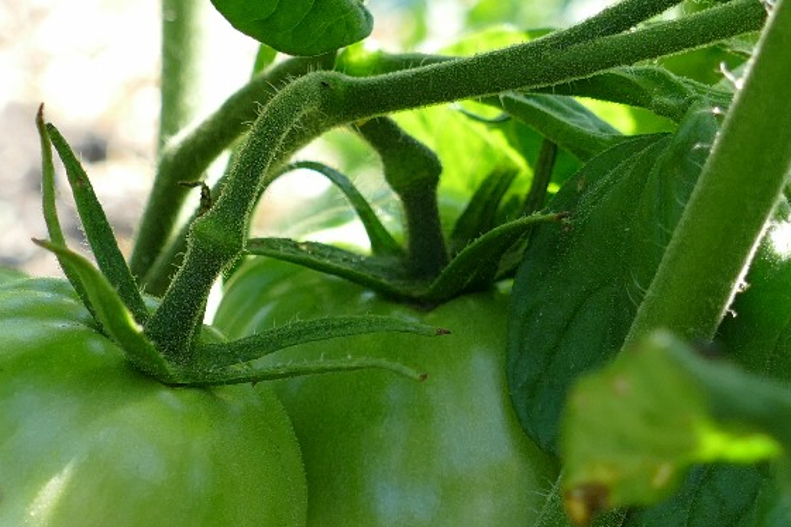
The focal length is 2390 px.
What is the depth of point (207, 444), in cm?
31.5
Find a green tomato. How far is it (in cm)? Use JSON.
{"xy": [66, 507], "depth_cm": 30.9}
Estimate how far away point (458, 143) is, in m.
0.418
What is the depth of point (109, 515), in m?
0.310
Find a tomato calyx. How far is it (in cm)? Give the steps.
Location: (133, 309)
Edges: (41, 214), (420, 376)
Apparent size = sqrt((420 - 41)^2 + (376 - 214)^2) = 412 px
True size: about 5.5 cm
Depth = focal length * true size / apparent size = 2390 * 5.5 / 412 = 31.9 cm
